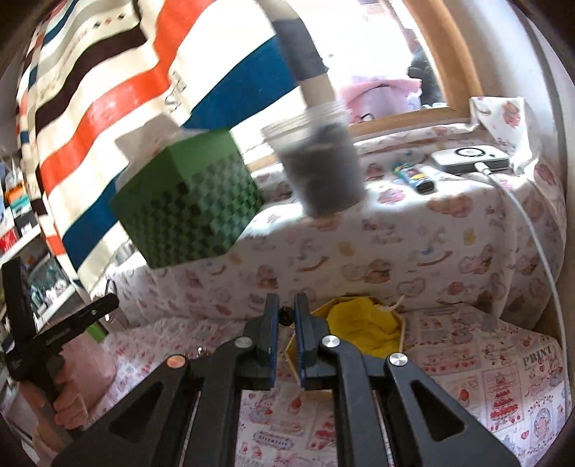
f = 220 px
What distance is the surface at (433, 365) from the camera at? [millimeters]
Approximately 157 millimeters.
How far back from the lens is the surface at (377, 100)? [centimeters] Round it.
Approximately 28 centimeters.
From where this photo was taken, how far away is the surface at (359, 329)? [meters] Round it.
Approximately 0.23 meters.
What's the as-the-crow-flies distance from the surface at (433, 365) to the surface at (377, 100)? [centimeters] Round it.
Approximately 37 centimeters.
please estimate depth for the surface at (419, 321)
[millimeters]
Approximately 212 millimeters.
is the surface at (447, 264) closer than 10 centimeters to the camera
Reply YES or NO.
NO.
